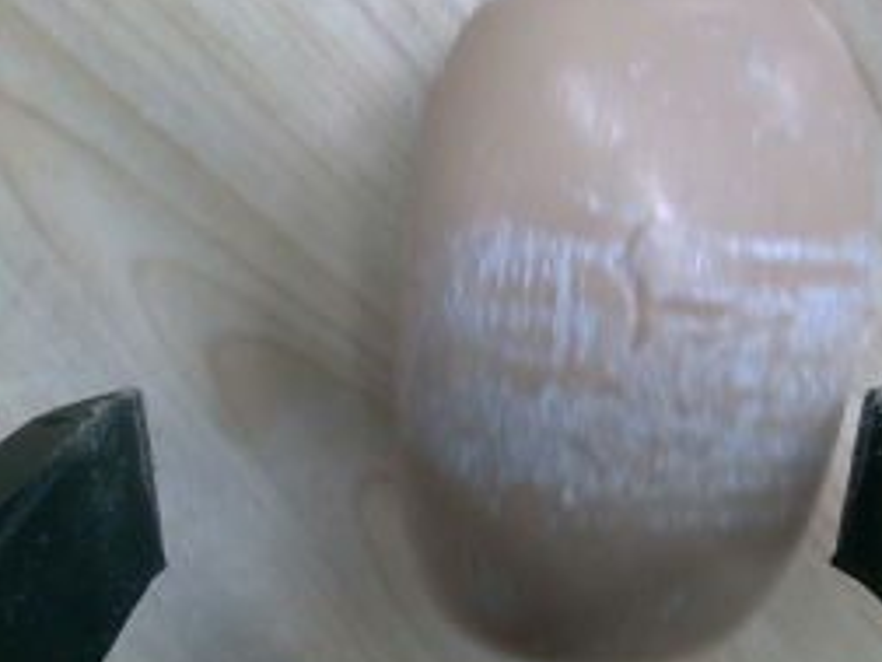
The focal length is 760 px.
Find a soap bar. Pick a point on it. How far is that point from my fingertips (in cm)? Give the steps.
Where the fingertips would meet: pixel (517, 443), depth ~ 11.2 cm
Soap bar: pixel (635, 253), depth ~ 7.0 cm
Ahead = object depth - fingertip depth = 7.0 - 11.2 = -4.2 cm
Right of the fingertips ~ 0.8 cm
Down from the fingertips ~ -2.0 cm
Total distance = sqrt(ahead**2 + right**2 + down**2) = sqrt((-4.2)**2 + 0.8**2 + (-2.0)**2) = 4.7 cm
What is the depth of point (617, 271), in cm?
7.0
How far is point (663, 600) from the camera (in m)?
0.079
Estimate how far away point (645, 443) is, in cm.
7.3
